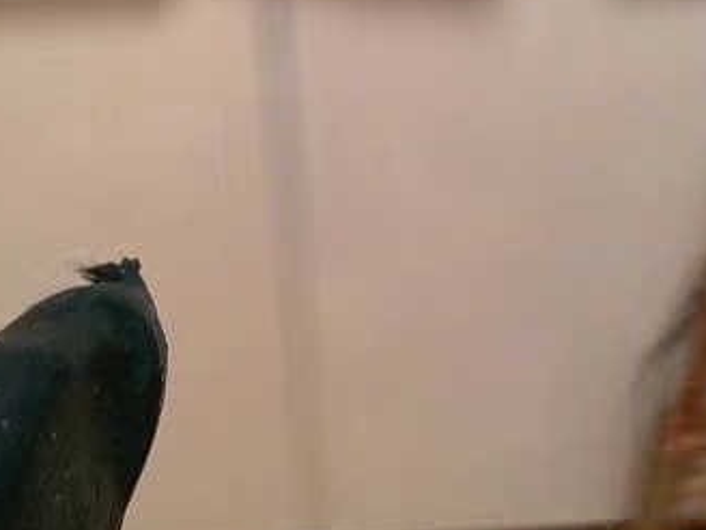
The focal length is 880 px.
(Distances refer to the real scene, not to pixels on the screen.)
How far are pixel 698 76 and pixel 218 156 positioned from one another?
0.298m

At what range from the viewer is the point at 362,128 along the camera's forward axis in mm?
540

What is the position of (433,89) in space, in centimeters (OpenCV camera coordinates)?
(4.9, -10.6, 52.1)

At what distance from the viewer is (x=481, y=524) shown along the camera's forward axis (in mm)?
885

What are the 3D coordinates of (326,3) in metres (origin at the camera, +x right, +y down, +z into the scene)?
(-0.015, -0.146, 0.480)

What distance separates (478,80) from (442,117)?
0.110 feet

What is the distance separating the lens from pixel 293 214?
587 millimetres

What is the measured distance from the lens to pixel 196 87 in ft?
1.692

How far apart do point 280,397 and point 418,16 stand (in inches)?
13.99

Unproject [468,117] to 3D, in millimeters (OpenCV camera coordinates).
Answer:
(72, -92, 536)

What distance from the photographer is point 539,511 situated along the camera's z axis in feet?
2.866

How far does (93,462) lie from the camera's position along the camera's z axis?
0.077 meters

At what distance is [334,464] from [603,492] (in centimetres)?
26.9

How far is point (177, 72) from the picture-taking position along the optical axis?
508mm

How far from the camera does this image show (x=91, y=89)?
51.2 centimetres

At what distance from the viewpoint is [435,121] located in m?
0.538

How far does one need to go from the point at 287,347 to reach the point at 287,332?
17 millimetres
